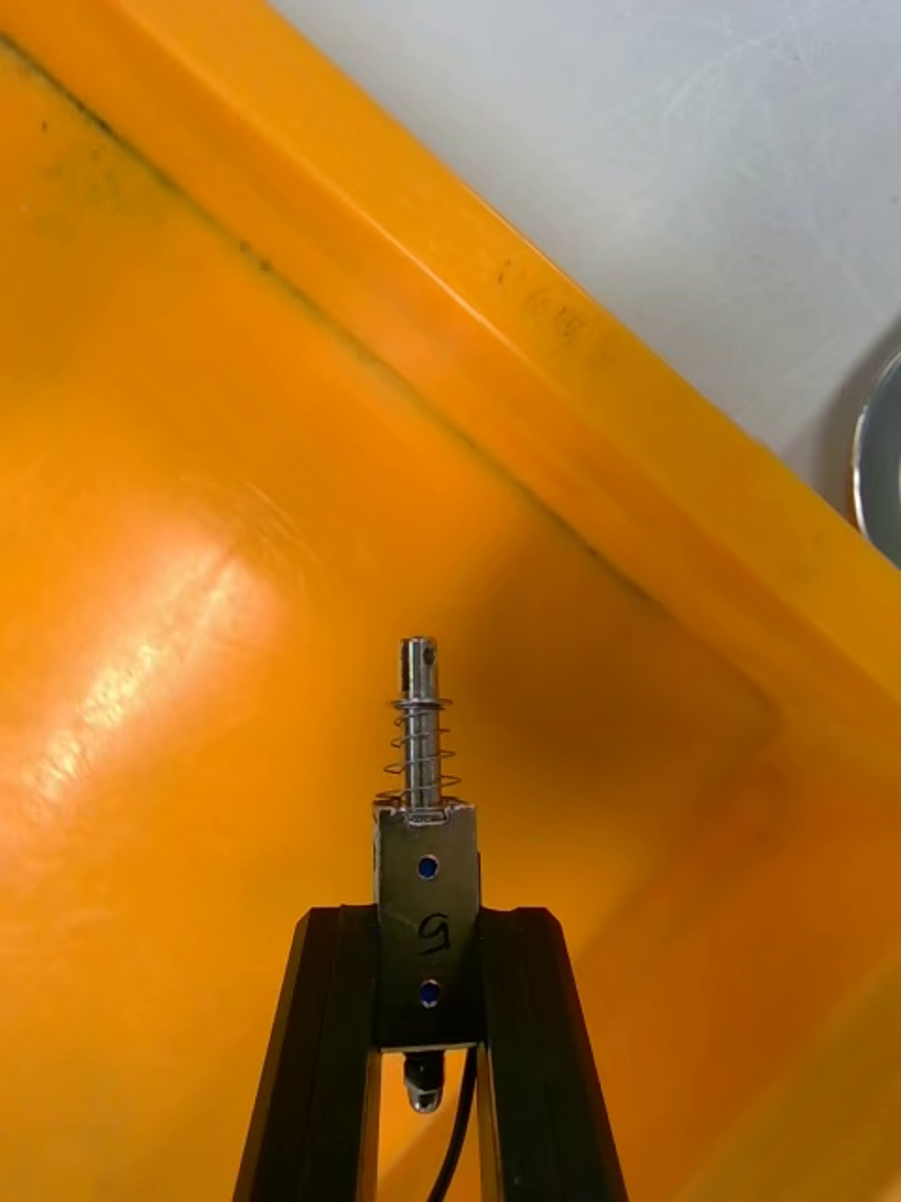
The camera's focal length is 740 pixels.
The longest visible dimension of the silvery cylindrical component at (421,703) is 25 millimetres.
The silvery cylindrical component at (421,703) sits 106 millimetres from the camera.
